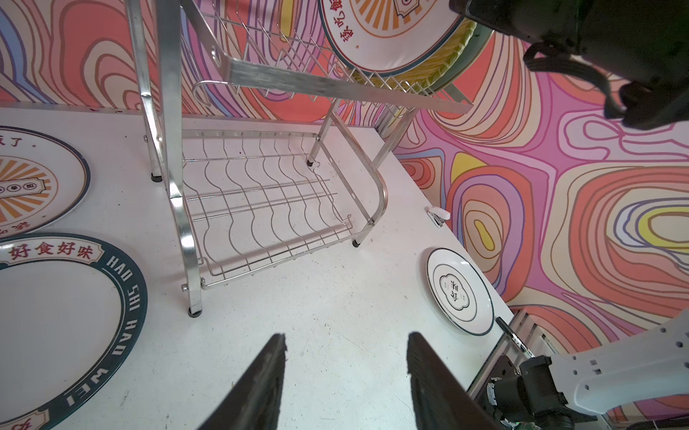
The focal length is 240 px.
Distance from the jaw tips to the black-ringed white plate at column 73, row 284 along the approach axis?
16.0 centimetres

Tell me whether the jaws would still fall short of the dish rack at column 249, row 189 once pushed 30 centimetres along their axis.
yes

How far should the hand move laterally to line up with the dish rack at column 249, row 189?
18.9 centimetres to the left

Tell me whether the black-ringed white plate at column 73, row 284 is left or right of the end effector.
left

